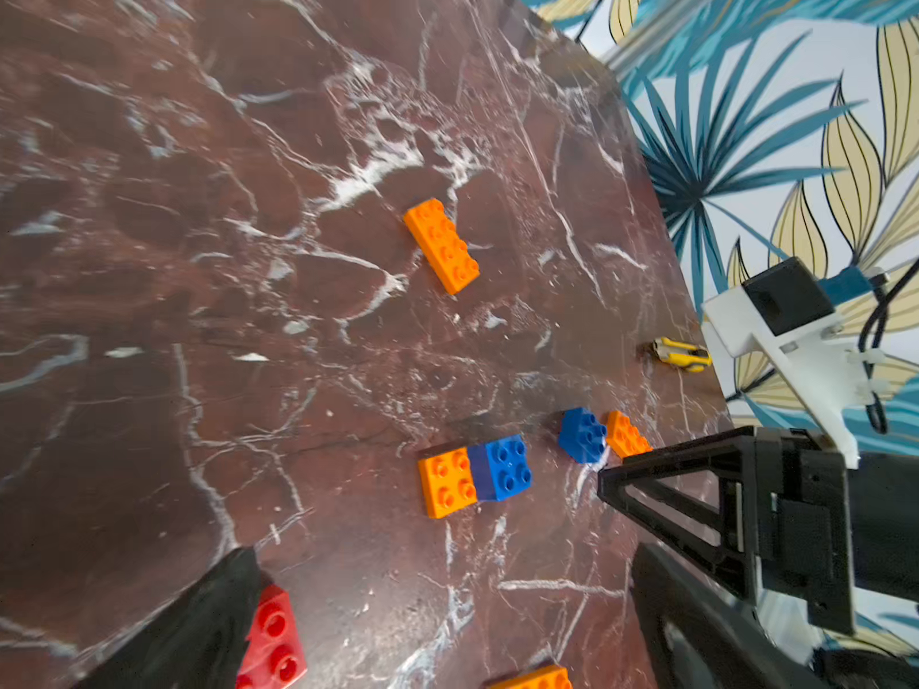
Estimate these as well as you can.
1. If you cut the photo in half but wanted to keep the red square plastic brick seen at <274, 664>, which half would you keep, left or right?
left
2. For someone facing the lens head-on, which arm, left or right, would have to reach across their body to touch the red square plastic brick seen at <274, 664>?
left
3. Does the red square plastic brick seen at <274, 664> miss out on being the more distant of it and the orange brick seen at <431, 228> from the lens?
yes
